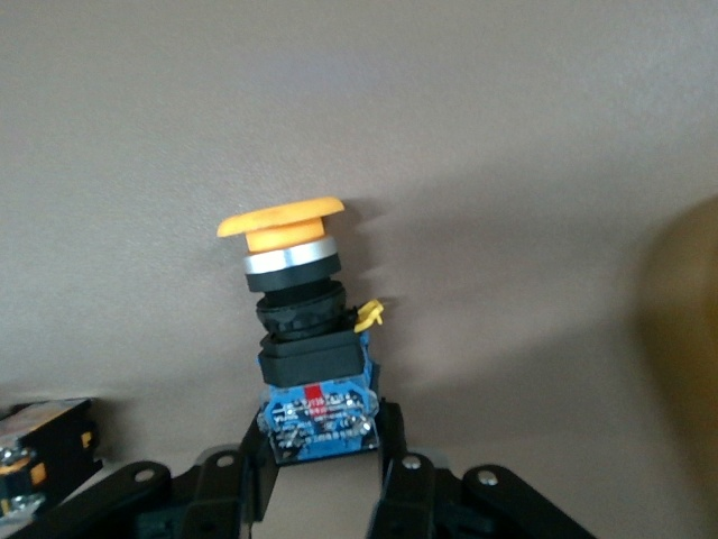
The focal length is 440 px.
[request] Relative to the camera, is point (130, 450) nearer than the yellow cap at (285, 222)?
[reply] no
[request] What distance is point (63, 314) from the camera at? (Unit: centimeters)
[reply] It's 17.1 cm away.
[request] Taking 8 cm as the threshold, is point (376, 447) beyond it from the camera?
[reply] yes
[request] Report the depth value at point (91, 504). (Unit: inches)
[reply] 3.9 in or so.
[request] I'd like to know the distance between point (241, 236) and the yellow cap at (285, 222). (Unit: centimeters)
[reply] That's roughly 3.9 cm.
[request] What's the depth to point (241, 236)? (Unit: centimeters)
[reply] Its depth is about 15.9 cm.
